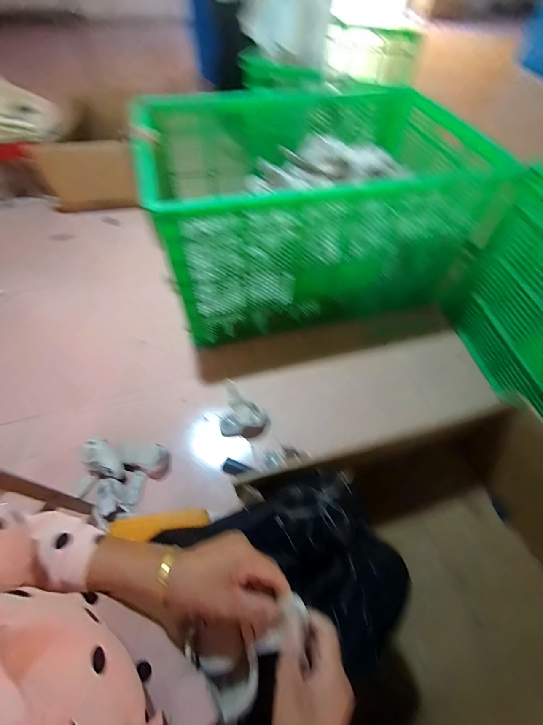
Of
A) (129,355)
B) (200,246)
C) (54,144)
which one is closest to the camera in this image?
(200,246)

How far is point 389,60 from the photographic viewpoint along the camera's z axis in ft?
5.989

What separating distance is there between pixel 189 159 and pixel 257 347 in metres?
0.736

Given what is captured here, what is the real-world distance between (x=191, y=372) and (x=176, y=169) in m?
0.766

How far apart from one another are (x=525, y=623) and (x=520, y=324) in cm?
80.8

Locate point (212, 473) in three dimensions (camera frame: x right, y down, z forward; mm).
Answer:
(-168, 314, 871)

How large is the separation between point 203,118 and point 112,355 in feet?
3.094

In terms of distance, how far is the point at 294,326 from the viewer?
3.886ft

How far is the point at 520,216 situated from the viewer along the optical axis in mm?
960

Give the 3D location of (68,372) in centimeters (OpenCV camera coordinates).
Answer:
(-76.9, 3.7, 116.1)

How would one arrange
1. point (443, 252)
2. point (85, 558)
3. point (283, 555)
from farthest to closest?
point (443, 252) > point (283, 555) > point (85, 558)

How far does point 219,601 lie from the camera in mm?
304

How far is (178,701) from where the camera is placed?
0.296 meters

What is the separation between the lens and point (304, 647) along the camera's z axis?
0.284m

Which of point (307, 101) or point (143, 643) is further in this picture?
point (307, 101)

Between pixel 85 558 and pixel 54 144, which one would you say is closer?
pixel 85 558

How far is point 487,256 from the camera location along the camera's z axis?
104.9cm

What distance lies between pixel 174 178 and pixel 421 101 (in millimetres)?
952

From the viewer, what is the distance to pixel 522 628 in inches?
26.85

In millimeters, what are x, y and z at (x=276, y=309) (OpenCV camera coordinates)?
(18, -178, 1031)

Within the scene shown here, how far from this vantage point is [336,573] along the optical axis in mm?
431

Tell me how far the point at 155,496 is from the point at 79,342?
28.14 inches

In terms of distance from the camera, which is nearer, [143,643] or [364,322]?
[143,643]
